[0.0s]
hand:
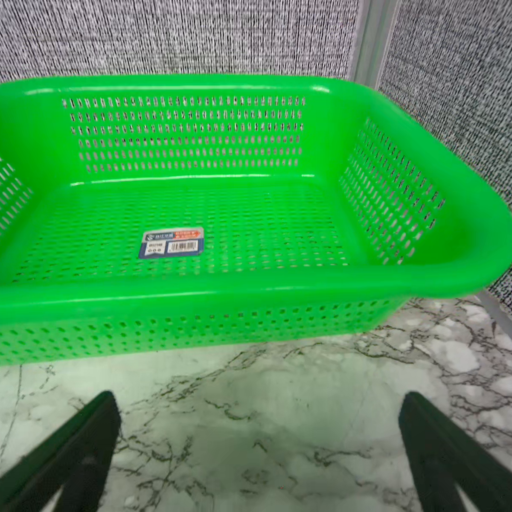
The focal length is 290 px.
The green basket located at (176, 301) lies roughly 2 inches from the fingertips.
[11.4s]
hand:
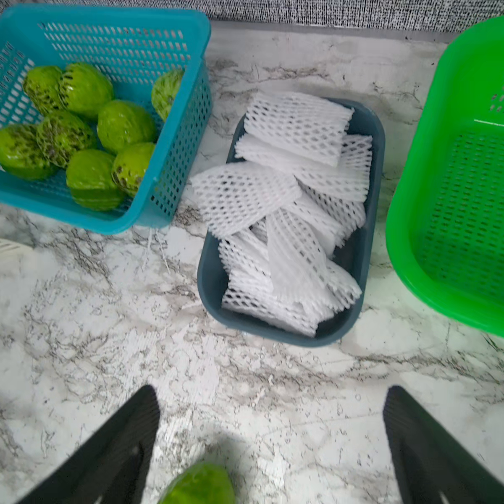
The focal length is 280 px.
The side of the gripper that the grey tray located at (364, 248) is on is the right.
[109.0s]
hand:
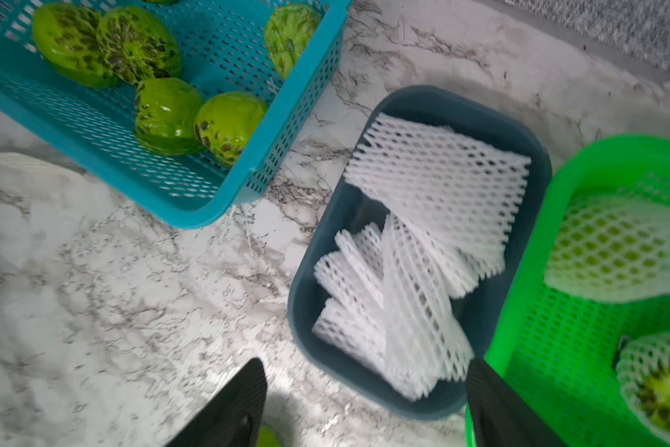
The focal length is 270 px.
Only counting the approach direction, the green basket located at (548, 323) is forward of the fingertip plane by 5 inches.
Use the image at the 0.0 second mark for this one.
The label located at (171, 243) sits 8 inches from the gripper's fingertips.
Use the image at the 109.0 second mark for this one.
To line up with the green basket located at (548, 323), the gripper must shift right.
